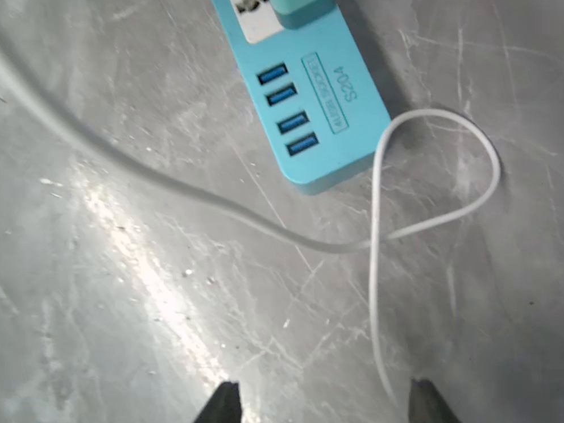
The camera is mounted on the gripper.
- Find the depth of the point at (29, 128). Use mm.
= 215
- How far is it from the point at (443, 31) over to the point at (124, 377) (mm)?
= 221
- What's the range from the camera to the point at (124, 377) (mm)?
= 194
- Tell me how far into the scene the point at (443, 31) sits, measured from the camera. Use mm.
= 181
